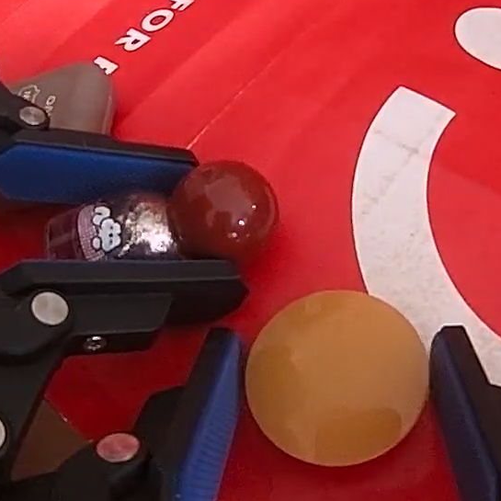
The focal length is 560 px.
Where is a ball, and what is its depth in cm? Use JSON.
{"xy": [335, 368], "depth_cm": 11.0}
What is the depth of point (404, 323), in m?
0.114
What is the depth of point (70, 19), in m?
0.208
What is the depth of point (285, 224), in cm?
14.9
